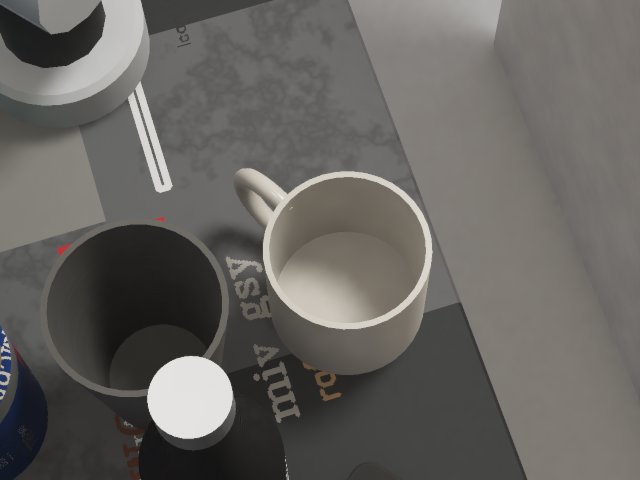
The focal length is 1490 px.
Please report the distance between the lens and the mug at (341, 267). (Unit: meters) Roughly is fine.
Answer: approximately 0.78 m
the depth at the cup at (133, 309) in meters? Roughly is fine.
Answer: approximately 0.75 m
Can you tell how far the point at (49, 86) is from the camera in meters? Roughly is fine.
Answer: approximately 0.79 m
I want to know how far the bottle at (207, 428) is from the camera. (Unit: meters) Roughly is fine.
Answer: approximately 0.52 m
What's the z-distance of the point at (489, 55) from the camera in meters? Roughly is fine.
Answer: approximately 1.71 m
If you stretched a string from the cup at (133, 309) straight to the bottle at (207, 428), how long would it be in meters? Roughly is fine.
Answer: approximately 0.24 m
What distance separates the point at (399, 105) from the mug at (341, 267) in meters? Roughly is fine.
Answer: approximately 0.92 m
